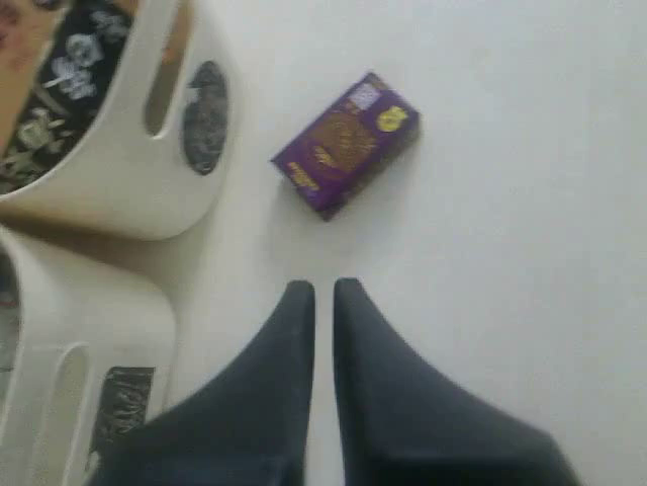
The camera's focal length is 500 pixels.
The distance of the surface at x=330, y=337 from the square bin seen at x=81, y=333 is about 139 millimeters.
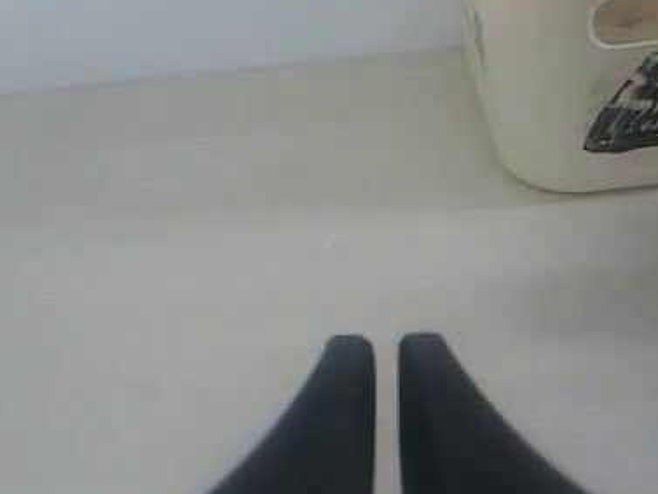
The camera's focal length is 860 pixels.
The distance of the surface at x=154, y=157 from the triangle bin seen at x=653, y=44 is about 334 millimeters.
